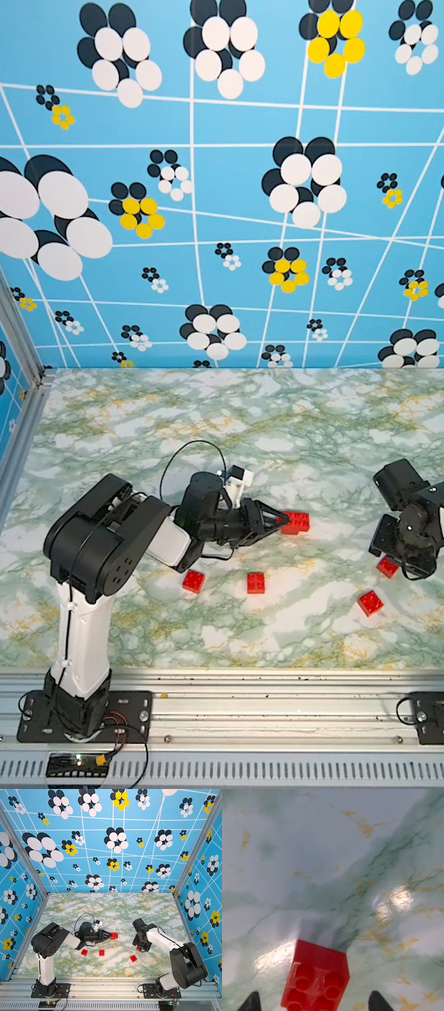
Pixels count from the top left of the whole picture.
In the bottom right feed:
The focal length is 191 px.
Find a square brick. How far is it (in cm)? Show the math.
Location: (317, 981)
Edge pixels: (288, 974), (345, 991)
Size in pixels = sqrt((345 - 288)^2 + (991 - 974)^2) = 59 px
Real size ≈ 3.0 cm
Depth = focal length * real size / size in pixels = 191 * 3.0 / 59 = 9.7 cm
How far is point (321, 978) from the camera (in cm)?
10.1
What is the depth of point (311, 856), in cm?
10.0
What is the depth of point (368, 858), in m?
0.099
